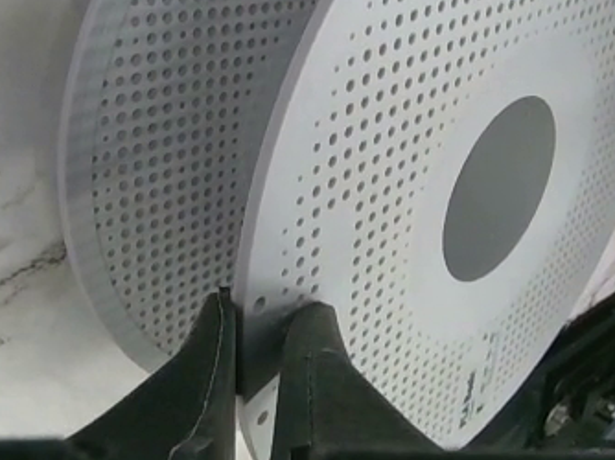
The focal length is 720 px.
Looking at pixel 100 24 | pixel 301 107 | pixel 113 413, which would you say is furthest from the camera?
pixel 100 24

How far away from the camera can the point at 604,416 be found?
0.541 metres

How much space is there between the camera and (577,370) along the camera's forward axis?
47.8 cm

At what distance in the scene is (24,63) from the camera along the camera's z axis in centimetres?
17.5

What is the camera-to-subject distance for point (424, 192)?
165mm

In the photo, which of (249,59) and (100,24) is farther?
(249,59)

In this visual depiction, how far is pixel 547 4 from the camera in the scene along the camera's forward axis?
0.568ft

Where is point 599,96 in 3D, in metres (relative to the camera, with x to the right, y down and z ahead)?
(0.089, -0.041, 0.218)

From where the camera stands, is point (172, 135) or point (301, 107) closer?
point (301, 107)

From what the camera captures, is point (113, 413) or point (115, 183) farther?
point (115, 183)

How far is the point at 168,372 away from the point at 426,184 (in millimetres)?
84

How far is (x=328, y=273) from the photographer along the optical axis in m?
0.146

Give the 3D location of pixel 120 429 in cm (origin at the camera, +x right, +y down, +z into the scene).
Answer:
(-2.1, 2.3, 8.2)

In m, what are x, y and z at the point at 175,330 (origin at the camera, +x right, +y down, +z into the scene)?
(-0.040, 0.031, 0.222)

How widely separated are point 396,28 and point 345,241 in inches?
1.69

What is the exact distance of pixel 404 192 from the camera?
158 mm

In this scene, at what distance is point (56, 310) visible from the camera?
21.0 centimetres

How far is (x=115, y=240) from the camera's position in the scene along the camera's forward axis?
19.7 cm

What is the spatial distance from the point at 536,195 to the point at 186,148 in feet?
0.345

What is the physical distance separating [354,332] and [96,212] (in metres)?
0.077

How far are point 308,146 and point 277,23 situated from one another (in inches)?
3.50

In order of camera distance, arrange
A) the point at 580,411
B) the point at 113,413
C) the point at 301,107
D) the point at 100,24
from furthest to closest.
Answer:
the point at 580,411
the point at 100,24
the point at 301,107
the point at 113,413
